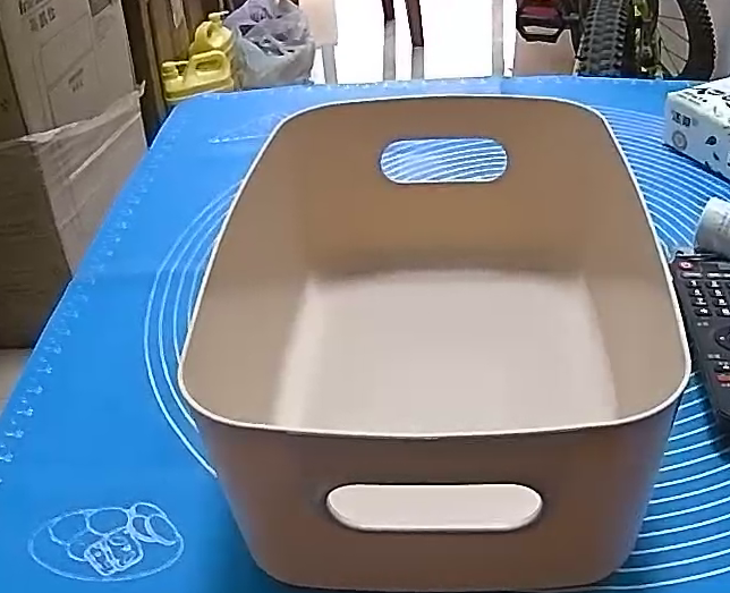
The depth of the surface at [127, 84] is 143 cm.
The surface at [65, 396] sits 51 cm from the camera.
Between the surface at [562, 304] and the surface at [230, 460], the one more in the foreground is the surface at [230, 460].
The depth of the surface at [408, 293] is 55 cm.
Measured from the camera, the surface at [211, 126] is 82 cm away.
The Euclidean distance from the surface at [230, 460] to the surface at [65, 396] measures 23 cm.
